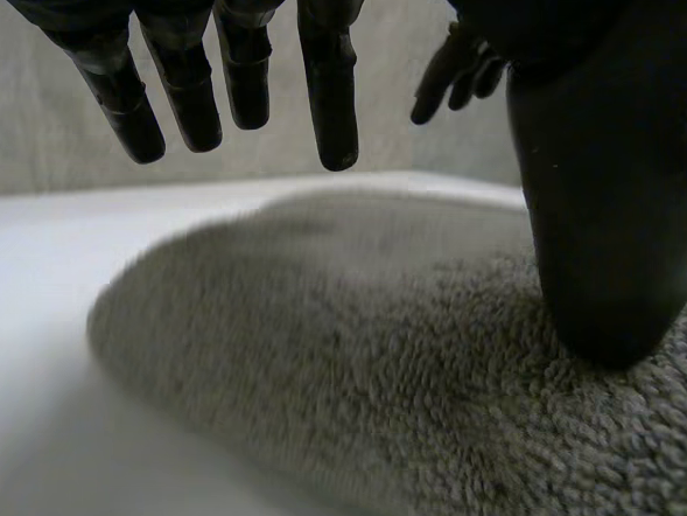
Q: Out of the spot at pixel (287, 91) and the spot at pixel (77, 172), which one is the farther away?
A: spot at pixel (287, 91)
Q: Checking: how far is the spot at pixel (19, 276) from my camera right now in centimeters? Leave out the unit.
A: 30.2
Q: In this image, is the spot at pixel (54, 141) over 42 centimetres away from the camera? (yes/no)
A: yes
